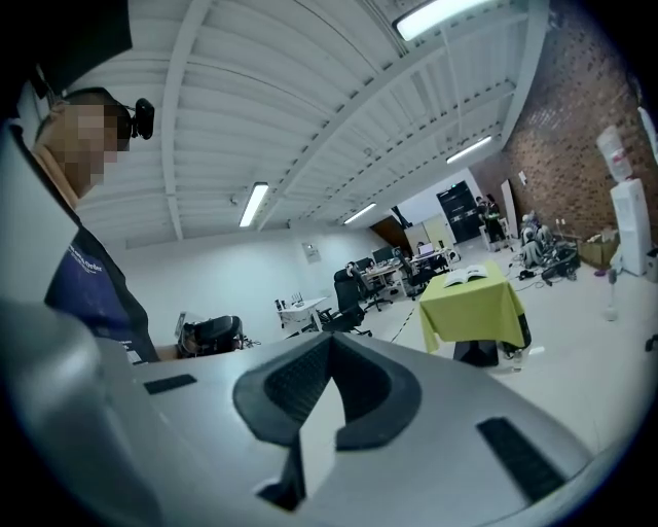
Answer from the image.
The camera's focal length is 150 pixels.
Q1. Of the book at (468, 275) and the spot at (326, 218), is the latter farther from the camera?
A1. yes

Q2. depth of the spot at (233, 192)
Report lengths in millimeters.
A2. 2270 millimeters

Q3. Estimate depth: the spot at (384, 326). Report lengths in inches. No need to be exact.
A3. 96 inches

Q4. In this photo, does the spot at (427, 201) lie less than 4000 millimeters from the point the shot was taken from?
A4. no

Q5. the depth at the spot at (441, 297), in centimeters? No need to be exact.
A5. 91 centimeters

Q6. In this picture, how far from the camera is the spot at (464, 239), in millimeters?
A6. 7183 millimeters

